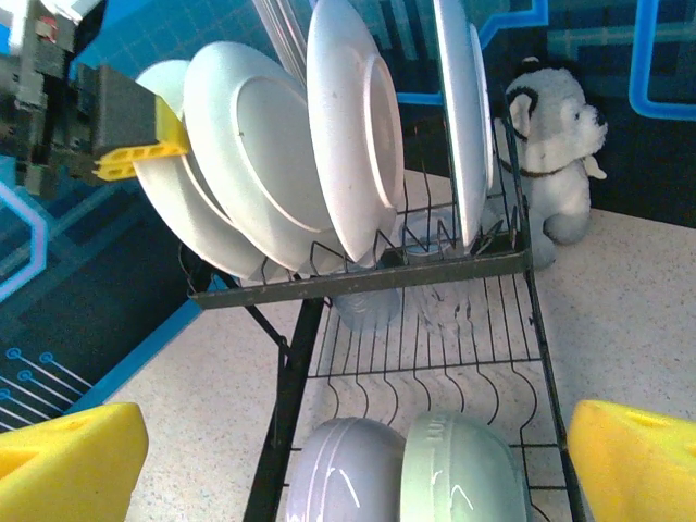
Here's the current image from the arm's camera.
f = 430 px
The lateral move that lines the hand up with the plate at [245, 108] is 0.077 m to the left.
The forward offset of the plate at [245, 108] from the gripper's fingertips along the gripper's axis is 0.253 m.
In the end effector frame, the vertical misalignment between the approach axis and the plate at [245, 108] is 0.039 m up.
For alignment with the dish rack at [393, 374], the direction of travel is right.
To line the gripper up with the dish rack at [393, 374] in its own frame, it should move 0.047 m to the right and 0.258 m down.
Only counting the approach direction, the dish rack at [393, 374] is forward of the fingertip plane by 0.317 m.
